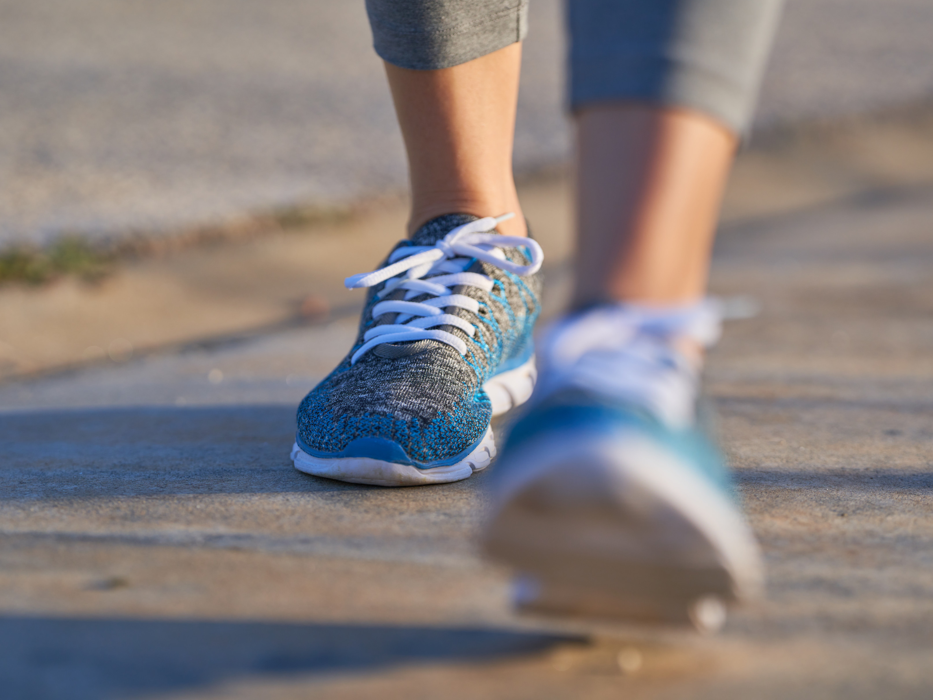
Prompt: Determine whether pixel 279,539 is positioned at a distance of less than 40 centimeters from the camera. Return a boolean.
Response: false

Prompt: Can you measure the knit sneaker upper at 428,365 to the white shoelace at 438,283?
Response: Around 5.9 centimeters.

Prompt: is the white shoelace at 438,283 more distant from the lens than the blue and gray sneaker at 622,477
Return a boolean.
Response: true

